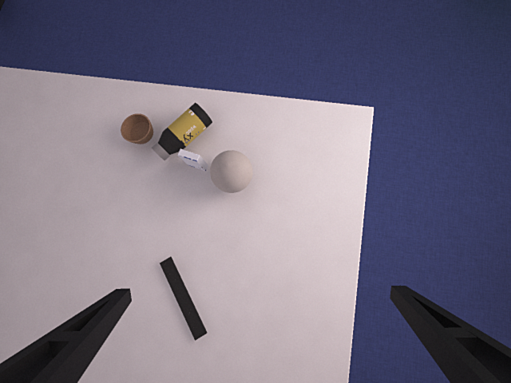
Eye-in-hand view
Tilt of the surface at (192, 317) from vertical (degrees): 90
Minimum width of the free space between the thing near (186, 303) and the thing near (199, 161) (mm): 151
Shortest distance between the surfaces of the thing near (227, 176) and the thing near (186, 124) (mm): 62
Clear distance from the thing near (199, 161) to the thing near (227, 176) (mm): 18
